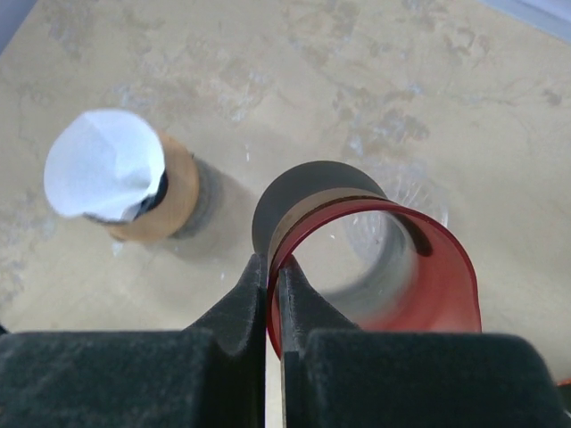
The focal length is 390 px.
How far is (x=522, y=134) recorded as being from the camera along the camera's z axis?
467mm

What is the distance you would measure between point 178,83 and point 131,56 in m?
0.09

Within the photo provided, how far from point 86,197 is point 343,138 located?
0.998 feet

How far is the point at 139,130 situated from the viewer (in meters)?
0.34

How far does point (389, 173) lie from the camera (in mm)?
480

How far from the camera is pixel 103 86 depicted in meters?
0.55

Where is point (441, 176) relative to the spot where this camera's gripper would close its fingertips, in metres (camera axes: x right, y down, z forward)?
(0.193, -0.062, 0.323)

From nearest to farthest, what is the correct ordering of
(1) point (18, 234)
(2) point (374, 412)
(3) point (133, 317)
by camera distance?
(2) point (374, 412) → (3) point (133, 317) → (1) point (18, 234)

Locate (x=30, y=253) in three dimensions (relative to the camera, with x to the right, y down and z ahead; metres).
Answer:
(-0.354, 0.055, 0.526)

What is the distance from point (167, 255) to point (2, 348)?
0.49m

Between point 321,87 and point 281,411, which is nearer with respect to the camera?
point 281,411

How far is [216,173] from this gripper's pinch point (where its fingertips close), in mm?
375

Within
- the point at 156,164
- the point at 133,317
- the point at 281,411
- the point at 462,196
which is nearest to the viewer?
the point at 281,411

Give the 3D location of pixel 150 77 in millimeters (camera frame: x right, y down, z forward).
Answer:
(-189, -191, 539)

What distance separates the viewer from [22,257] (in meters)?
0.53

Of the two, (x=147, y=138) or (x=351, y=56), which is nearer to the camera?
(x=147, y=138)

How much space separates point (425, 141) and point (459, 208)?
3.58 inches

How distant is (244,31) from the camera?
531 mm

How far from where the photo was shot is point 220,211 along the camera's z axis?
50.0 centimetres

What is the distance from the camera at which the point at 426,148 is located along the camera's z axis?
1.571 feet

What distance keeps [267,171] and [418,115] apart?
20.2cm

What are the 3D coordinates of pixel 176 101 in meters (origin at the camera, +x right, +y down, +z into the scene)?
(-0.150, -0.154, 0.529)

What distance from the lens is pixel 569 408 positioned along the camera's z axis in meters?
0.38

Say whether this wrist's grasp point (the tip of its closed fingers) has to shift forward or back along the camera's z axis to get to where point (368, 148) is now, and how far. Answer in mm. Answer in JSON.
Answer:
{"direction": "forward", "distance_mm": 338}

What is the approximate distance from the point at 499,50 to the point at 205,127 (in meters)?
0.38

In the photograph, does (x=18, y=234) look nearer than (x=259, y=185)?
No

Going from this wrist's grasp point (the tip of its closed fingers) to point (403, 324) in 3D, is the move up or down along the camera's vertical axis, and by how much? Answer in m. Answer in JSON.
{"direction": "down", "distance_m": 0.031}
